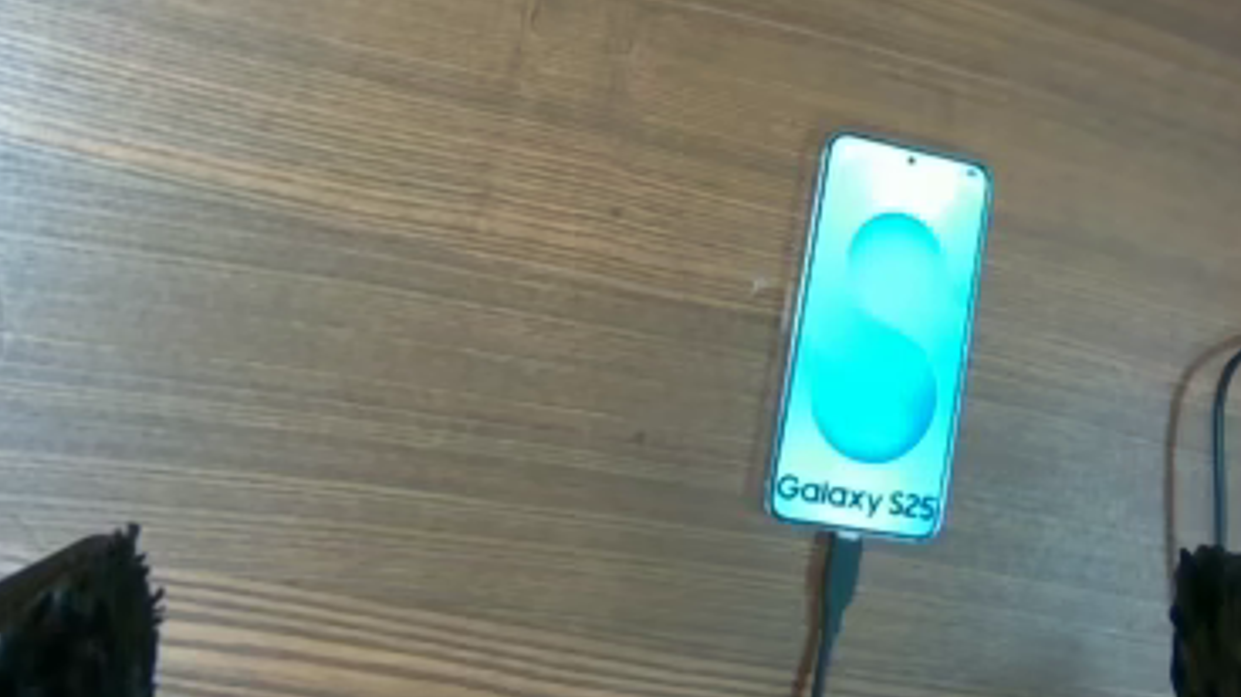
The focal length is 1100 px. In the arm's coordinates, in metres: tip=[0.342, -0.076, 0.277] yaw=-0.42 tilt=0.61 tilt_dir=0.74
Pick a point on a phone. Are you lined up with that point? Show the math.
Phone: pixel (880, 336)
Spot straight below the gripper: (450, 395)
Error right in the picture: about 0.158 m
Error up in the picture: about 0.022 m
Picture right, in the arm's axes = (cos(yaw), sin(yaw)) = (cos(-0.42), sin(-0.42)) = (0.913, -0.408)
Picture up, in the arm's axes = (-sin(yaw), cos(yaw)) = (0.408, 0.913)
Move = error right * picture right + error up * picture up = 0.158 * (0.913, -0.408) + 0.022 * (0.408, 0.913) = (0.153, -0.044) m
Target = tip + move = (0.342, -0.076) + (0.153, -0.044) = (0.495, -0.120) m
Length of the move = sqrt(0.153^2 + (-0.044)^2) = 0.159 m
Lined up (within 0.02 m)? 0.159 >= 0.02, so no
